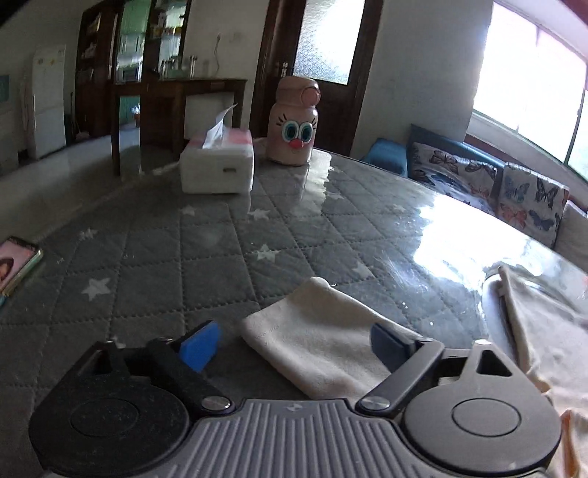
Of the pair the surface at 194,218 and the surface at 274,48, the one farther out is the surface at 274,48.
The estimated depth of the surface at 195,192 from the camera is 30.5 cm.
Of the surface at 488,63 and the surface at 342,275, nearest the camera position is the surface at 342,275.
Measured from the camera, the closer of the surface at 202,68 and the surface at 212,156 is the surface at 212,156.
